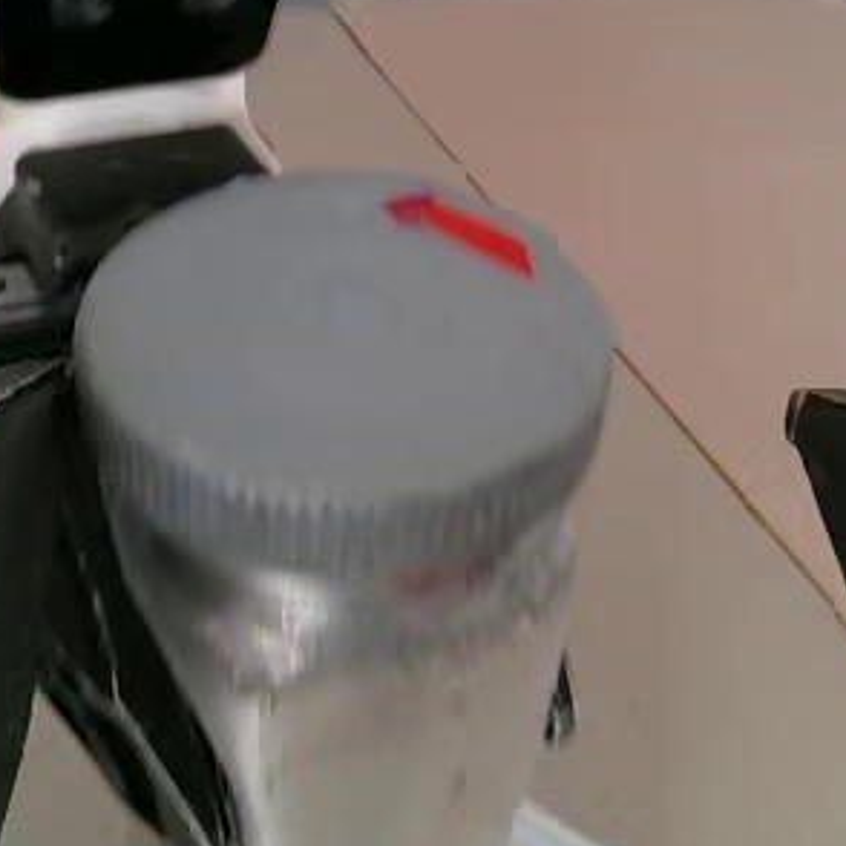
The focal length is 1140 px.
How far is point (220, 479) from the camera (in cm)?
8.8
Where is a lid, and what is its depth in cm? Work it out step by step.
Pixel: (340, 355)
Edge pixels: (79, 372), (611, 372)
Span in pixels = 611 − 79 = 532 px
Actual span ≈ 4.6 cm
Depth = focal length × actual span / span in pixels = 1140 × 4.6 / 532 = 9.9 cm
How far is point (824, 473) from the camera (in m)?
0.097
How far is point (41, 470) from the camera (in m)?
0.090
